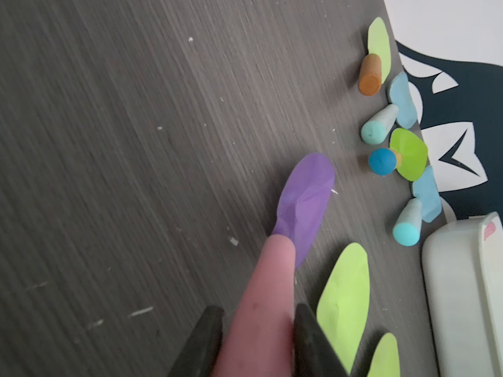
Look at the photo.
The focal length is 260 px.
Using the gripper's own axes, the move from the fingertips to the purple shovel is 3.3cm right, 0.3cm up and 7.7cm forward.
